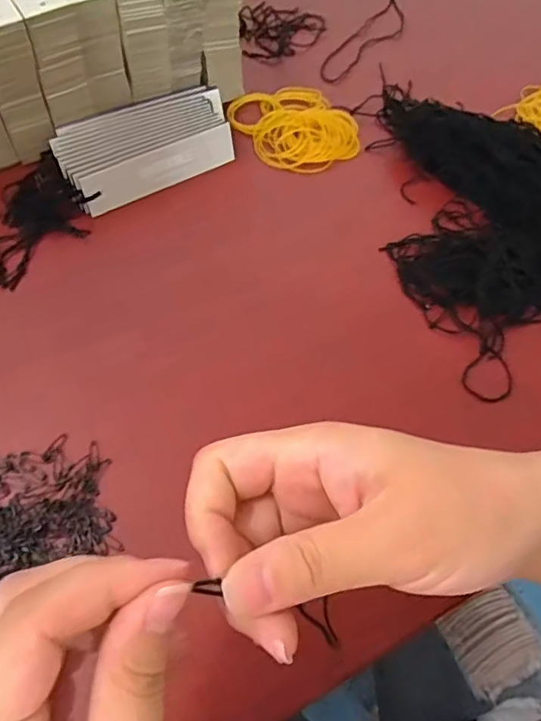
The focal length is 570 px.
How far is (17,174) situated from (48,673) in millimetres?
398

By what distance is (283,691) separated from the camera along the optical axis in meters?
0.310

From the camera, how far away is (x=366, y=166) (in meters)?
0.478

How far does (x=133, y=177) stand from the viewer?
1.415 feet

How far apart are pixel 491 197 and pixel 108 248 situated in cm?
29.2

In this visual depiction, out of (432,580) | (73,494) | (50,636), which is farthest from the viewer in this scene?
(73,494)

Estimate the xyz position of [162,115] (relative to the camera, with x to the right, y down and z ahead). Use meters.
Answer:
(-0.086, -0.197, 0.458)

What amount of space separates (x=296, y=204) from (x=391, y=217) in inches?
2.96

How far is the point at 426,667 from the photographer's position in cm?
51.1

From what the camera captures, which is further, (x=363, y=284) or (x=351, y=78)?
(x=351, y=78)

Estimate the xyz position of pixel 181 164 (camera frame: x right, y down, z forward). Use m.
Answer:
(-0.069, -0.151, 0.441)

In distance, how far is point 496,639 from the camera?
0.496 metres

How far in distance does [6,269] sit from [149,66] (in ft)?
0.645

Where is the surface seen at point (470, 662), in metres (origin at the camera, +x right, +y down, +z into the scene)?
(0.168, 0.253, 0.477)

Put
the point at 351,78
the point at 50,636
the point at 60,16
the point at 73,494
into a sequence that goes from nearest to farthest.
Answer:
the point at 50,636
the point at 73,494
the point at 60,16
the point at 351,78

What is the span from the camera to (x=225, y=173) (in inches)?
18.31

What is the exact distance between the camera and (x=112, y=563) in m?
0.159

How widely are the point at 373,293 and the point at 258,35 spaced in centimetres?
32.1

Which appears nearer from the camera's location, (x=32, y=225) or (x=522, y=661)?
(x=32, y=225)

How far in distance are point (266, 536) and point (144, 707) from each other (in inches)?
2.51

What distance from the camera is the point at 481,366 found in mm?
374

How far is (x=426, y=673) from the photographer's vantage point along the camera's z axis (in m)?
0.508

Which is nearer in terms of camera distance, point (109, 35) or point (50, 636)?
point (50, 636)
